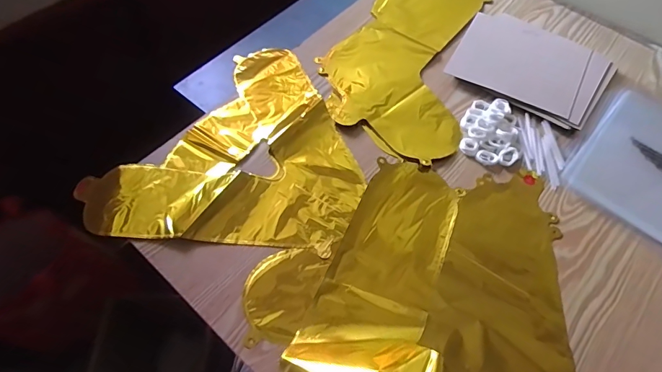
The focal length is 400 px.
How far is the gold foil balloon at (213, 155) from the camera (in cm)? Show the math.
Edges: (77, 184), (366, 184)
Actual size ~ 41.4 cm
Size in the image = 366 - 77 = 289 px
Depth = focal length * actual size / size in the image = 400 * 41.4 / 289 = 57.3 cm
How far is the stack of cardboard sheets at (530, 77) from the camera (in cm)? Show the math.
Edges: (463, 35), (599, 98)
Actual size ~ 23.5 cm
Size in the image = sqrt((599 - 463)**2 + (98 - 35)**2) = 150 px
Depth = focal length * actual size / size in the image = 400 * 23.5 / 150 = 62.7 cm
